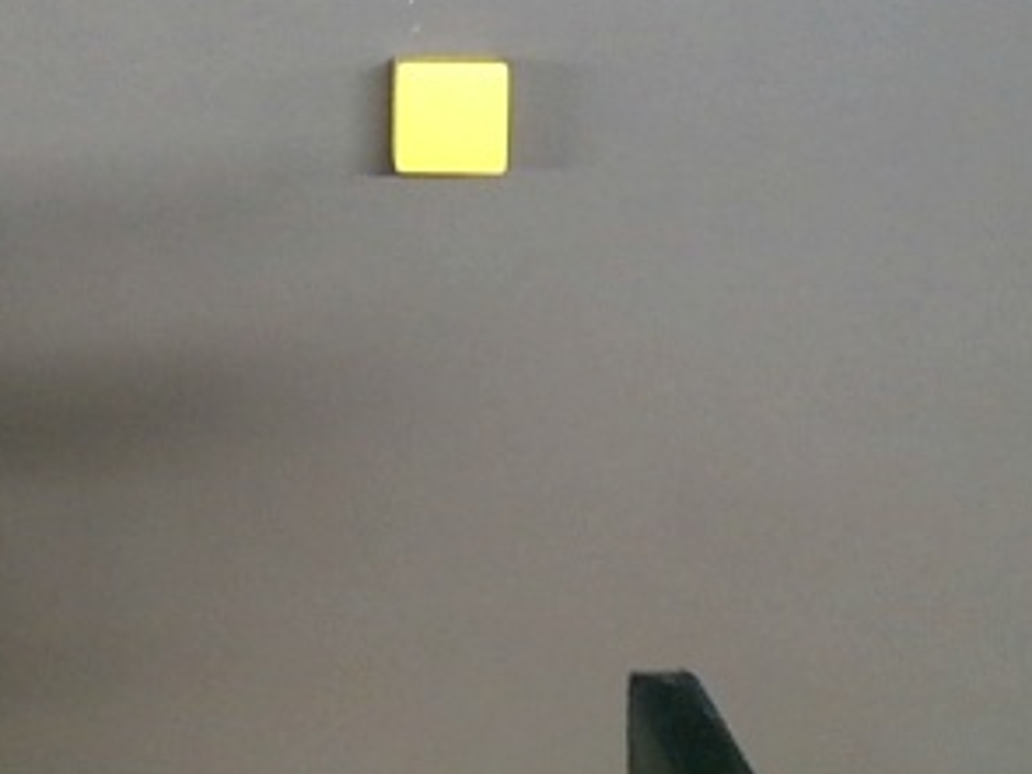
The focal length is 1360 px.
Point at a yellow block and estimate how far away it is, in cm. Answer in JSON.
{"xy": [446, 120], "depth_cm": 62.4}
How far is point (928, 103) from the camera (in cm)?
65.0
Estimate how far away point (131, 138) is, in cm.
66.7
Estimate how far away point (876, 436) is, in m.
0.68
